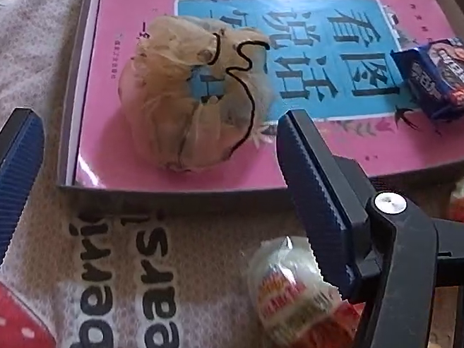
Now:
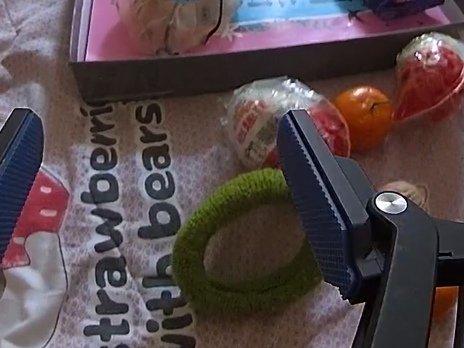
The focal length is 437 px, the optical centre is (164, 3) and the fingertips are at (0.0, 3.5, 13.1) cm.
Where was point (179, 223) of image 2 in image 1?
out of view
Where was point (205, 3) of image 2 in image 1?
[232, 104]
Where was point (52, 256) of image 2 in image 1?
out of view
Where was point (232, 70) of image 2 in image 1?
[260, 203]
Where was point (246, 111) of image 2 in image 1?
[276, 287]
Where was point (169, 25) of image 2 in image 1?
[186, 136]
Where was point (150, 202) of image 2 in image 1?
out of view
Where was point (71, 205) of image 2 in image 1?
out of view
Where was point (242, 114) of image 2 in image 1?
[271, 290]
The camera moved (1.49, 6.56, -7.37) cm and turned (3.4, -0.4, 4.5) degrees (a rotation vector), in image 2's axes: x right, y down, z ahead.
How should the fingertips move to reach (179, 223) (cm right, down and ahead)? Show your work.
Same point in image 1: out of view, so can't triangulate
Estimated depth ≈ 20.6 cm
Right of the camera ≈ 0.8 cm
Down from the camera ≈ 11.4 cm
Offset = (right, down, depth) - fingertips = (0.8, 11.4, 20.6) - (0.0, 3.5, 13.1) = (0.8, 7.9, 7.5) cm
Between the fingers? no
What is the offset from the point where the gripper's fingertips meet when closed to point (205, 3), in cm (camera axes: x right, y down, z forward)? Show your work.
Same point in image 1: (232, 104)
Lens distortion: small
With the camera's turn undone = (232, 104) rotated by (-3.4, 0.4, -4.5) degrees = (245, 126)
Parallax in y = 126 - 3 = 123 px
Pixels from centre = 126 - 3 = 123 px
Depth = (focal length * move down - pixels from centre * move ahead) / parallax = (437 * 6.56 - 123 * (-7.37)) / 123 = (2866.72 - (-906.51)) / 123 = 3773.23 / 123 = 30.7 cm
Right of the camera = (x - centre x) * depth / focal length = (205 - 164) * 30.7 / 437 = 2.9 cm
Down from the camera = (y - centre y) * depth / focal length = (3 - 3) * 30.7 / 437 = 0.0 cm
Offset = (right, down, depth) - fingertips = (2.9, 0.0, 30.7) - (0.0, 3.5, 13.1) = (2.9, -3.5, 17.6) cm
Between the fingers? no
